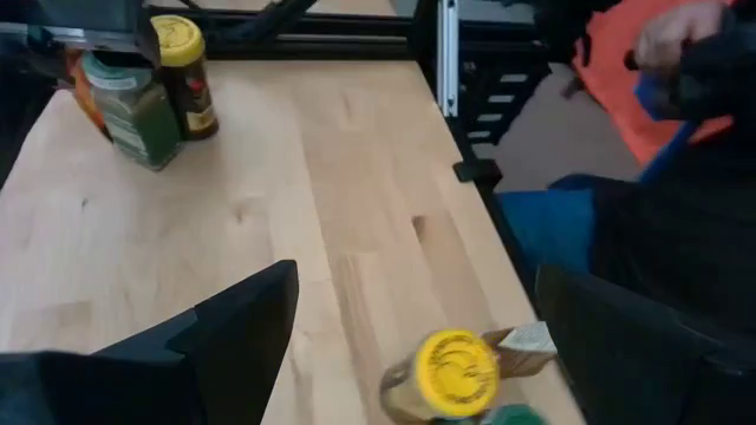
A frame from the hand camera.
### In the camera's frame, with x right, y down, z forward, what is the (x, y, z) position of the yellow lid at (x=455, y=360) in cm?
(4.3, 8.4, 22.1)

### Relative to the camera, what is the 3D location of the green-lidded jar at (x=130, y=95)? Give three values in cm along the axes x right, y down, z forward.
(-19.2, -9.3, 29.0)

